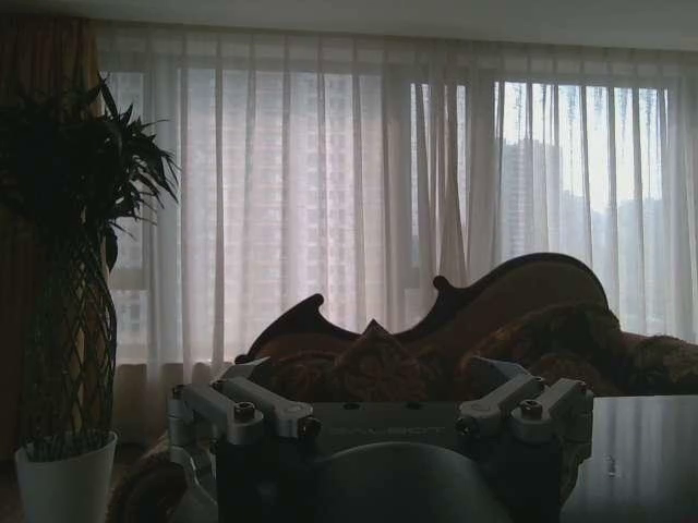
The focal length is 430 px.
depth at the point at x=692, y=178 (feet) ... 9
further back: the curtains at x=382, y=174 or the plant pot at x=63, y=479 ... curtains
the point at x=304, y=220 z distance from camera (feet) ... 8
